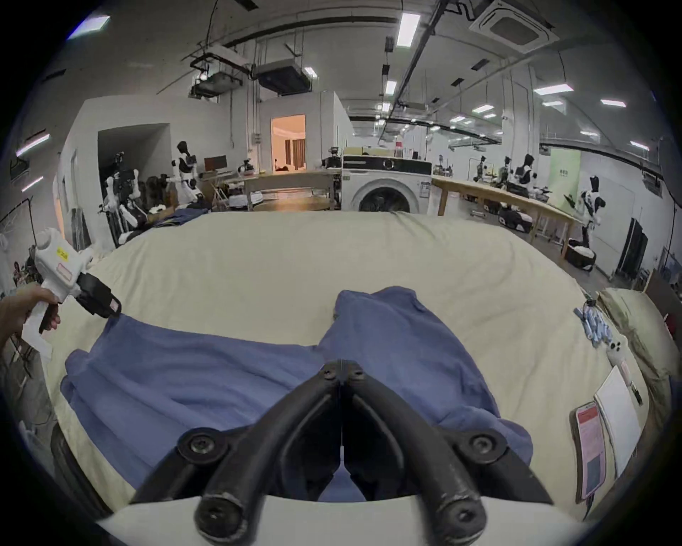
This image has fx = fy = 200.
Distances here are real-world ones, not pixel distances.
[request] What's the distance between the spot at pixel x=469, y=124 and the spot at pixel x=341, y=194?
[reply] 8.08 m
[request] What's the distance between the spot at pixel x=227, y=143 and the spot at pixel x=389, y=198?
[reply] 5.94 m
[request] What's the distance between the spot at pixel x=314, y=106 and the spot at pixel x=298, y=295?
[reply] 6.53 m
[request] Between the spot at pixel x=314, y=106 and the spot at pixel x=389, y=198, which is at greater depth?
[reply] the spot at pixel x=314, y=106
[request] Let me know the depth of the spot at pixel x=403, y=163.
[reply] 1.10 m
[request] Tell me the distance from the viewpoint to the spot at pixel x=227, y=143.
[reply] 4.55 m
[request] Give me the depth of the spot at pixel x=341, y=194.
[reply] 1.25 m
